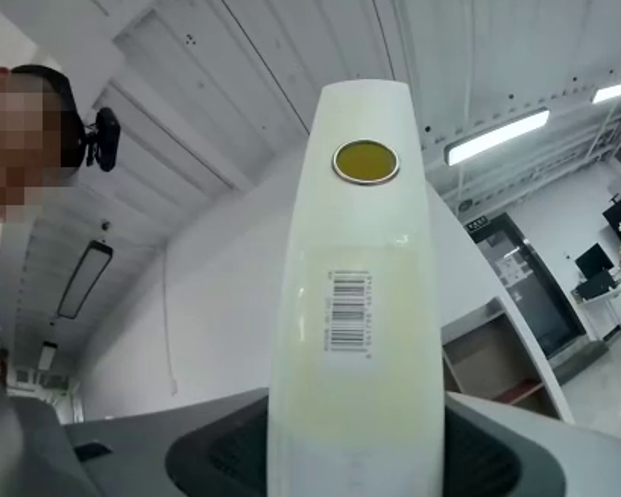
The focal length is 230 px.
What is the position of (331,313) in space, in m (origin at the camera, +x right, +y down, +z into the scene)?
(0.007, 0.023, 0.078)

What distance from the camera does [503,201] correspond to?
288.5 centimetres

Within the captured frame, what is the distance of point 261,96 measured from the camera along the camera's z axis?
4.642ft

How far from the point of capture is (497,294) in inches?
26.88

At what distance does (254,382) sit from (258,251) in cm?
72.3

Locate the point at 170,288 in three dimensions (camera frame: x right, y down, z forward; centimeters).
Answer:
(-111.9, 28.2, 175.2)

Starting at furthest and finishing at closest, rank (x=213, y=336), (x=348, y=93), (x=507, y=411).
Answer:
(x=213, y=336)
(x=348, y=93)
(x=507, y=411)

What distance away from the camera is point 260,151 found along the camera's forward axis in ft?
5.621

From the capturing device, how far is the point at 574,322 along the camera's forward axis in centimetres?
178.1

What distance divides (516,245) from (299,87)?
3716mm

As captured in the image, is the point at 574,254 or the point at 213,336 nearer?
the point at 213,336

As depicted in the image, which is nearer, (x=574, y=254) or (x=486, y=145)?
(x=486, y=145)

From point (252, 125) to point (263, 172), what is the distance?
0.341 m

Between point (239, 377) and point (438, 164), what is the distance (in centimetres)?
233.4

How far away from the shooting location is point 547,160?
7.452 feet

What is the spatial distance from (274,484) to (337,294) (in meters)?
0.073

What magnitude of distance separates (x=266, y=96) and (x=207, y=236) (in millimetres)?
1050

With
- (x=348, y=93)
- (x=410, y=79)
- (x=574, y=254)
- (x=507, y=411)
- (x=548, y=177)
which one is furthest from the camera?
(x=548, y=177)

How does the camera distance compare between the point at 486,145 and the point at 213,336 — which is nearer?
the point at 213,336

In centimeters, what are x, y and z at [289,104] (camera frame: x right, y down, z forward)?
(-17.8, -98.3, 149.7)

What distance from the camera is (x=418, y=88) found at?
1529mm

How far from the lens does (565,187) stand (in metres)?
2.526

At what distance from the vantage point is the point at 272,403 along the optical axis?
0.232ft
